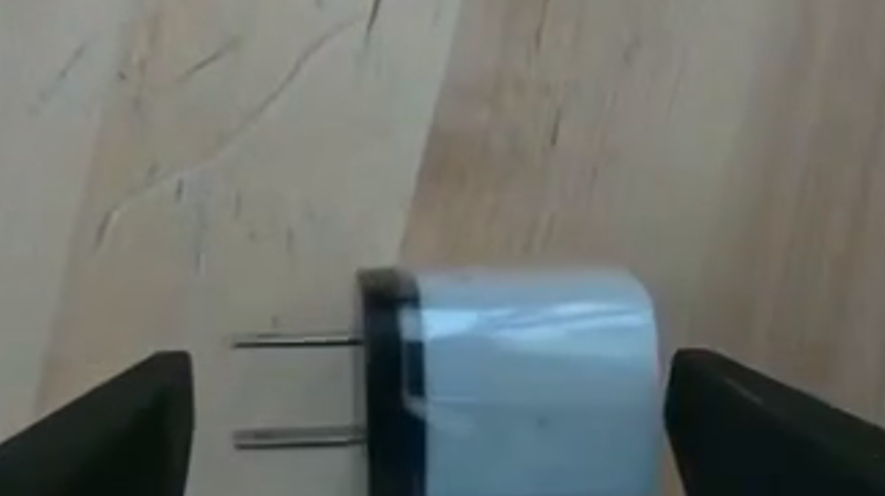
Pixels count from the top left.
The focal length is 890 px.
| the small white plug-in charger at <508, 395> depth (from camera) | 10 centimeters |
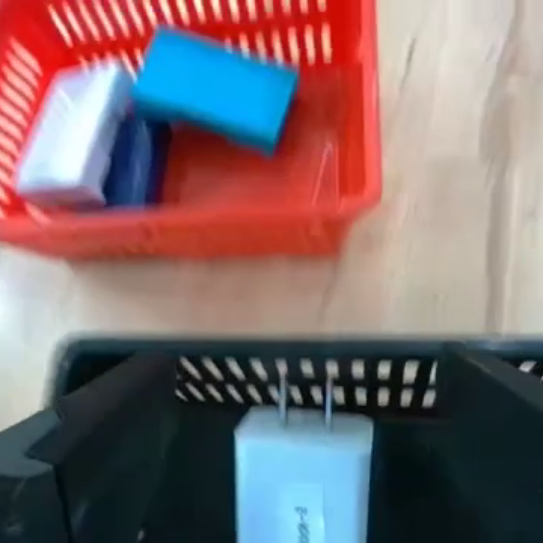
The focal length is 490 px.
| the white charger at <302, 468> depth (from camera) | 13 centimeters |
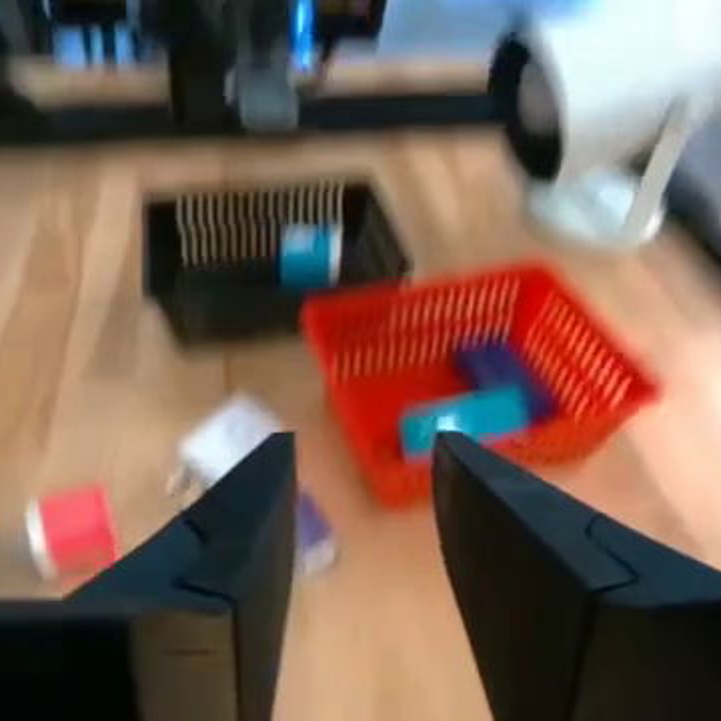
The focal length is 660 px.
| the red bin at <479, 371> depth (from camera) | 37 centimeters |
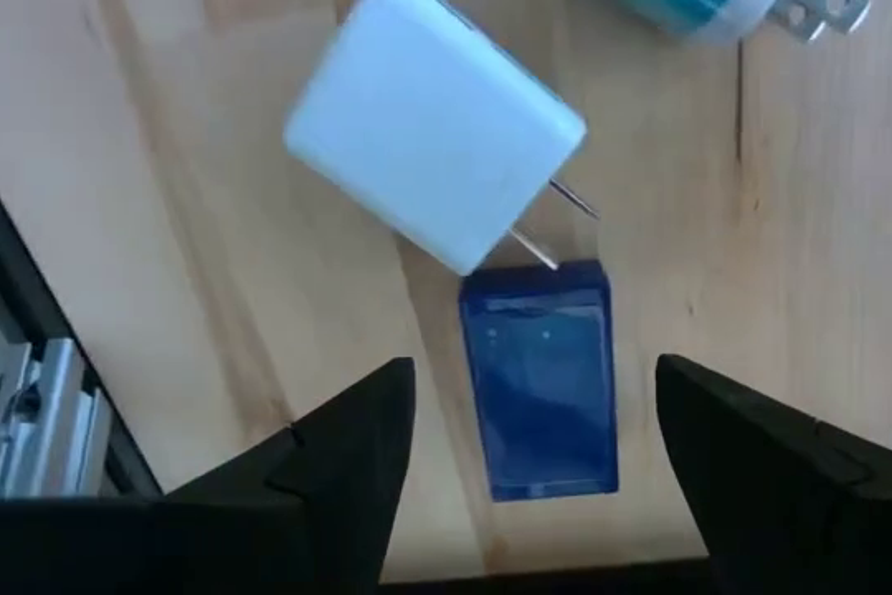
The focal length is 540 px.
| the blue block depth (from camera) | 13 centimeters |
